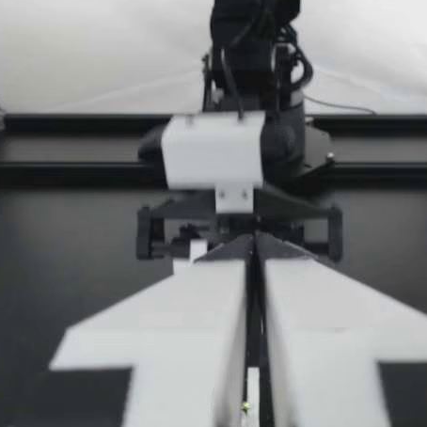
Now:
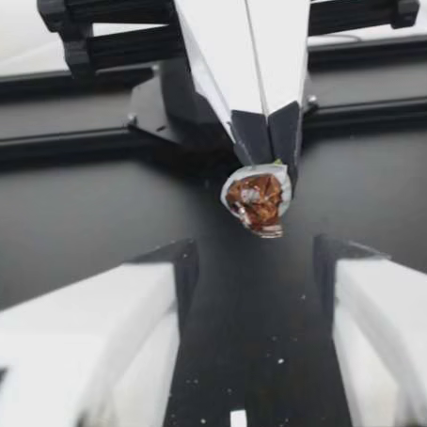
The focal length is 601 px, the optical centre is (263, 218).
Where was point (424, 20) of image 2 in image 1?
out of view
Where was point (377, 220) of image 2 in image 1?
[375, 251]
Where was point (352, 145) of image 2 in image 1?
[360, 195]
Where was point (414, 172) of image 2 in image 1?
[407, 219]
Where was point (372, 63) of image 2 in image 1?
[384, 133]
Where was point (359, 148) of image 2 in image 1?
[366, 197]
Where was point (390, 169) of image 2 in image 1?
[389, 216]
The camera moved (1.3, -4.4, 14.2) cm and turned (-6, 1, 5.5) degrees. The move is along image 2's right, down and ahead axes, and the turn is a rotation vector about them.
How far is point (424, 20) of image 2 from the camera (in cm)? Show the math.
Same point in image 1: out of view, so can't triangulate
Depth ≈ 79.6 cm
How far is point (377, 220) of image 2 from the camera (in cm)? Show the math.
Same point in image 1: (375, 251)
Lens distortion: small
Corrected for the turn = (375, 251) rotated by (6, -1, -5.5) degrees = (364, 178)
Shift in y = 178 - 220 = -42 px
Pixels from centre = 178 - 218 = -40 px
Depth = (focal length · move down - pixels from centre · move ahead) / shift = (601 · (-4.4) - (-40) · 14.2) / (-42) = (-2644.4 - (-568)) / (-42) = -2076.4 / (-42) = 49.4 cm
